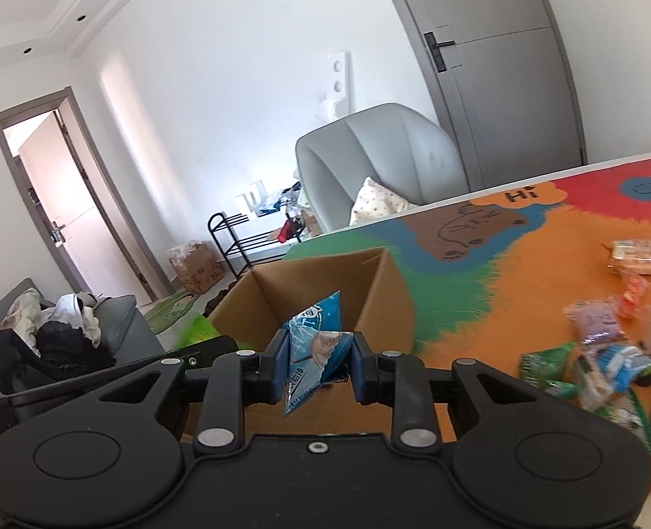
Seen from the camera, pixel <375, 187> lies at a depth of 0.9 m.
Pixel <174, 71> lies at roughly 1.9 m from the camera.
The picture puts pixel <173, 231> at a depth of 2.7 m.
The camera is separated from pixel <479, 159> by 1.8 m.
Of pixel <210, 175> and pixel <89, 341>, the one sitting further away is pixel <210, 175>.
